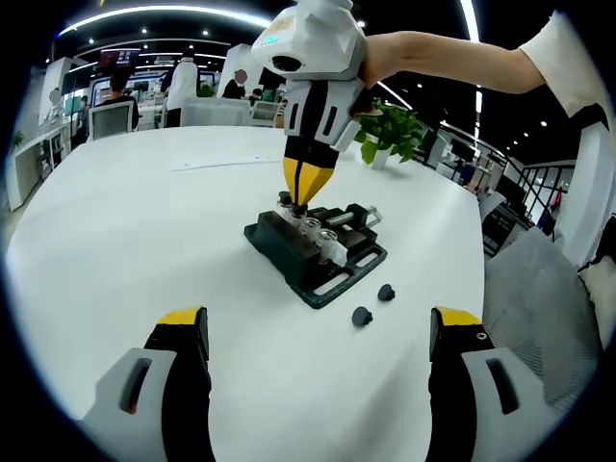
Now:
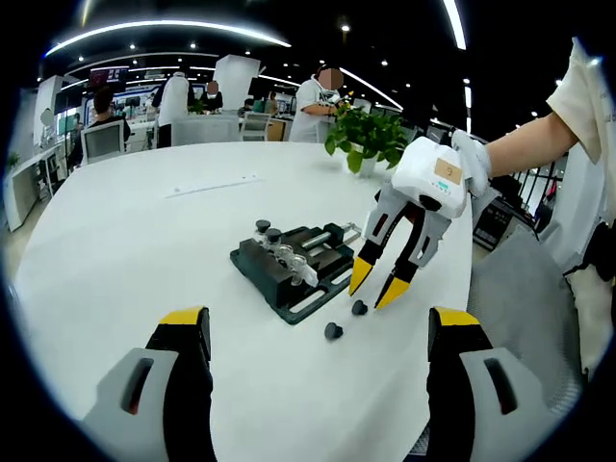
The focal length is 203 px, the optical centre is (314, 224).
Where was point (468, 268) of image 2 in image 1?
[481, 262]
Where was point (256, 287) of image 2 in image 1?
[274, 265]
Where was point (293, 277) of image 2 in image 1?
[320, 254]
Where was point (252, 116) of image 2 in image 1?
[262, 106]
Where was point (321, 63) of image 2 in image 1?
hidden
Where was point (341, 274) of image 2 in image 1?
[364, 257]
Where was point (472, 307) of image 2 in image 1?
[488, 301]
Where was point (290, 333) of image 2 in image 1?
[313, 317]
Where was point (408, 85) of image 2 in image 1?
[420, 85]
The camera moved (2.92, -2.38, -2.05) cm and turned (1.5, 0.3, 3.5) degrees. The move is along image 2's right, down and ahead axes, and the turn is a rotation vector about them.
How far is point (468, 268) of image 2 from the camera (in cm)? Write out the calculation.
Match in image 1: (481, 262)
Lens distortion: too large to triangulate
Depth by eye ≈ 35.8 cm
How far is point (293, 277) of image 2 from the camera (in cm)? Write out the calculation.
Match in image 1: (320, 254)
Lens distortion: small
Corrected for the turn = (320, 254) rotated by (-1.5, -0.3, -3.5) degrees = (321, 259)
Parallax in x = 321 - 293 = 28 px
Pixels from centre = 321 - 314 = 7 px
Depth = (focal length × move right - pixels from centre × move ahead) / parallax = (203 × 2.92 - 7 × (-2.05)) / 28 = (592.76 - (-14.35)) / 28 = 607.11 / 28 = 21.7 cm
